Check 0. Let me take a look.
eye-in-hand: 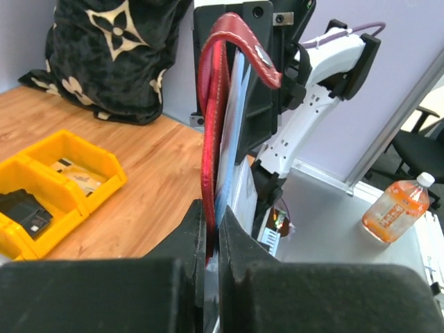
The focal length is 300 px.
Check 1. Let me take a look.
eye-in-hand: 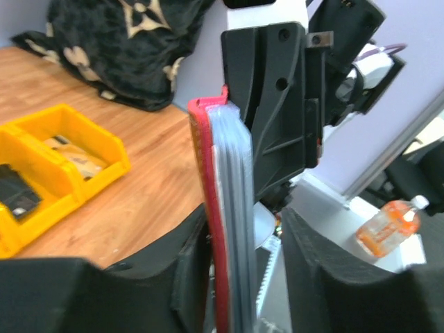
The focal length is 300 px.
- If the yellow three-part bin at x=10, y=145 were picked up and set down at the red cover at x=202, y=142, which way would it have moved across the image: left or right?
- Right
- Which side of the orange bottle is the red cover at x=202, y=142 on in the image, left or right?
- Left
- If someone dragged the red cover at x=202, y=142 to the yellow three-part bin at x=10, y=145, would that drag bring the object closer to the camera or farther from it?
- Farther
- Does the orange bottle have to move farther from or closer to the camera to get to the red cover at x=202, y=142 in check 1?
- Closer
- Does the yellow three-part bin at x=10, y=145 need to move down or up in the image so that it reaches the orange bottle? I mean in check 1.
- Down
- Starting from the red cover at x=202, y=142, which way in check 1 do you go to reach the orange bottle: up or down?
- Down
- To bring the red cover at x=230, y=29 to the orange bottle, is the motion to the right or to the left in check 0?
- Right
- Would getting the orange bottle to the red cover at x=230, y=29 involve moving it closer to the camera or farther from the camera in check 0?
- Closer
